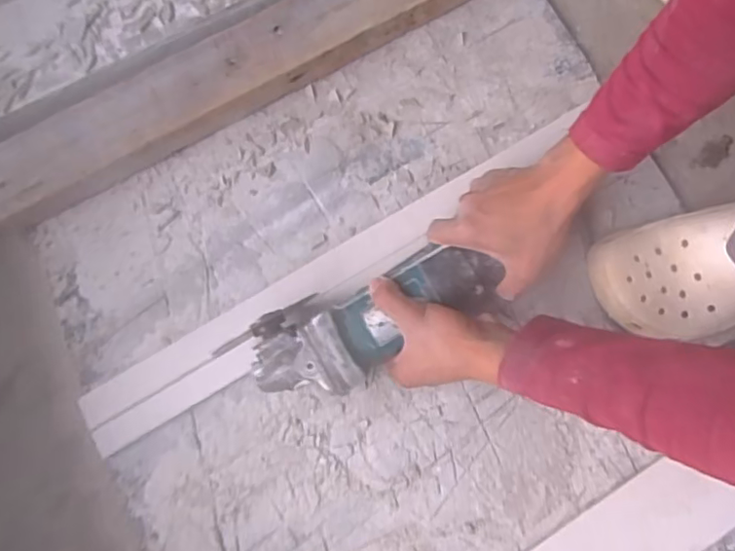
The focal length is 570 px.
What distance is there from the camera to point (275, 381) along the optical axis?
510 mm

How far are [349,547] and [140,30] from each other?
542mm

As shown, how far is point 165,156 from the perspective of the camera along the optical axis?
2.066 feet

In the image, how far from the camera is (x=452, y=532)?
54.1 cm

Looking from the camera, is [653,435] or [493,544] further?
[493,544]

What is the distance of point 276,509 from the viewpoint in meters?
0.57

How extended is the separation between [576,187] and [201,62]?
15.80 inches

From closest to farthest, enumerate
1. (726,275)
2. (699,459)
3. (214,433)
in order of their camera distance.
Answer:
(699,459), (726,275), (214,433)

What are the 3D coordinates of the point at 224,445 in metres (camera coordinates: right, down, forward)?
(-0.127, 0.152, 0.593)

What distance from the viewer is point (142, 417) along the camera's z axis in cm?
59.6

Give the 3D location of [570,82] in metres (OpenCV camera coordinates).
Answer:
(0.218, -0.207, 0.569)

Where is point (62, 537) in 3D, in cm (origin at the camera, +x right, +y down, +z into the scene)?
(-27.5, 23.6, 62.9)

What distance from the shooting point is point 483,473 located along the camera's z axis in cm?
54.3

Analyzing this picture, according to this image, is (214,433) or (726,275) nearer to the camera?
(726,275)

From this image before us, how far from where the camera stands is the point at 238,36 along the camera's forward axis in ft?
1.92

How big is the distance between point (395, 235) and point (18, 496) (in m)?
0.41

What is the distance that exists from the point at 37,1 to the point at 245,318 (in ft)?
1.29

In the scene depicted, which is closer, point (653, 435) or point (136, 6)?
point (653, 435)

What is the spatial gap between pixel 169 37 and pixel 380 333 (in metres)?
0.38

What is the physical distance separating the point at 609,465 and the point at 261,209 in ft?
1.37

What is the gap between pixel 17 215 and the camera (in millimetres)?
608

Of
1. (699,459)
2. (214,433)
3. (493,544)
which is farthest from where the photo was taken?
(214,433)

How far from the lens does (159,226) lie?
0.63 metres
